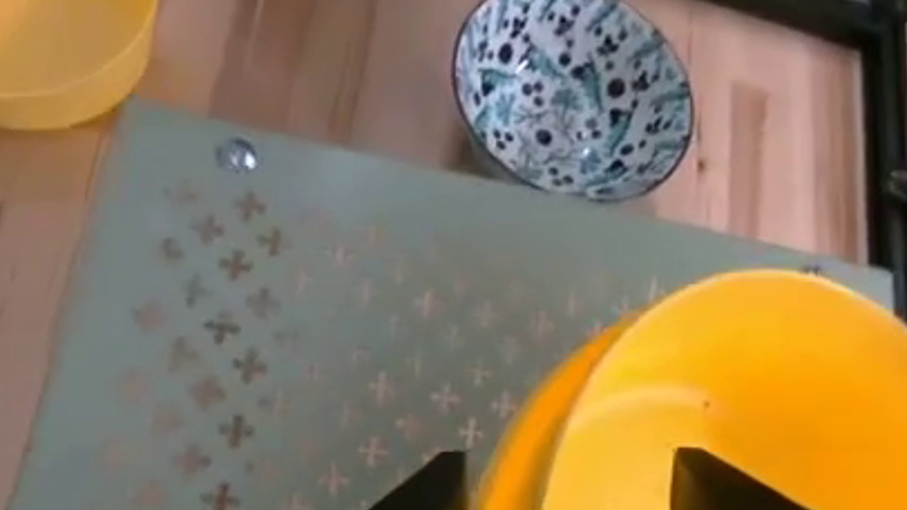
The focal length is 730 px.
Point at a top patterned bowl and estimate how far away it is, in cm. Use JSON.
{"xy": [568, 70], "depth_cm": 38.8}
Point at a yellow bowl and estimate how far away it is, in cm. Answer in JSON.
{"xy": [12, 30], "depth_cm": 32.3}
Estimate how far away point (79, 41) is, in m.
0.33
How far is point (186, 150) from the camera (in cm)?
18.1
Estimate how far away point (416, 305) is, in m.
0.19
